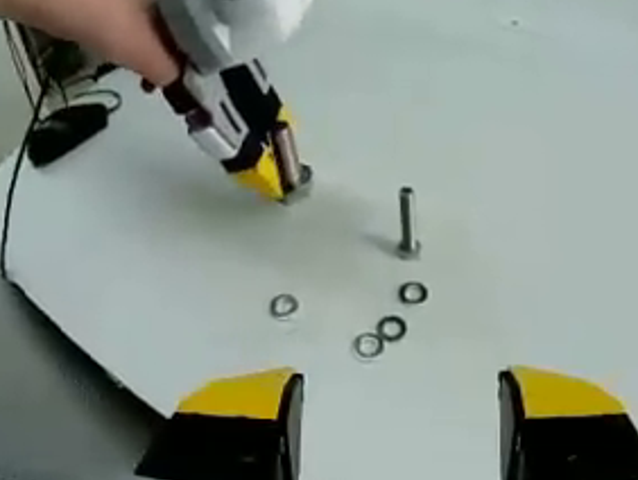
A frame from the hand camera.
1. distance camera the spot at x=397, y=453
24.1 cm, roughly.
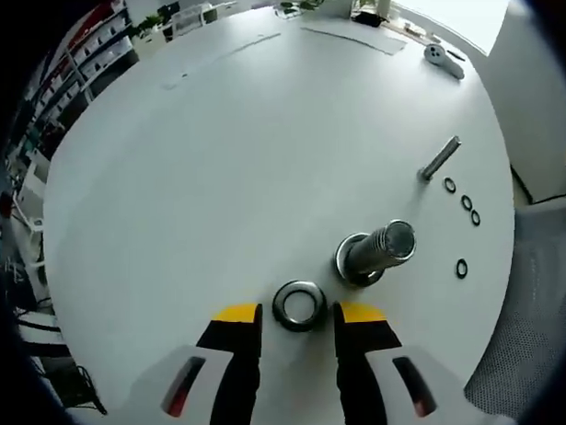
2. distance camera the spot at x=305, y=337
11.3 cm, roughly.
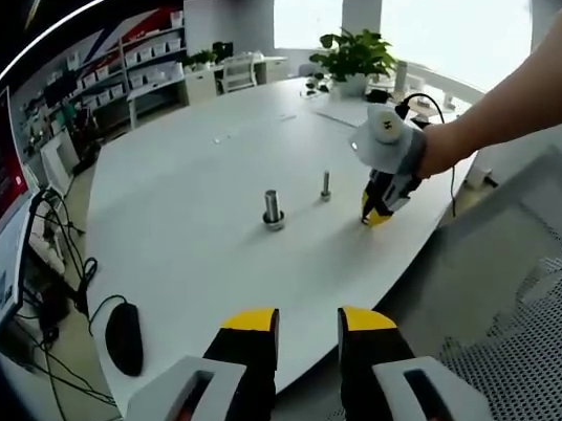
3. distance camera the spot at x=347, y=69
81.8 cm, roughly.
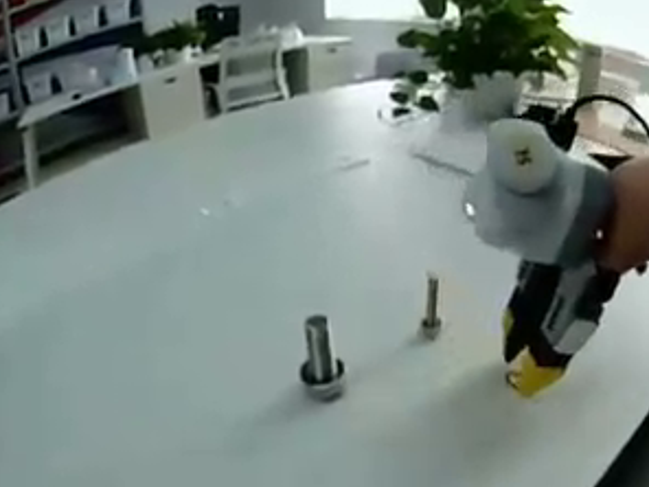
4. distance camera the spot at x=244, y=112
121.6 cm, roughly.
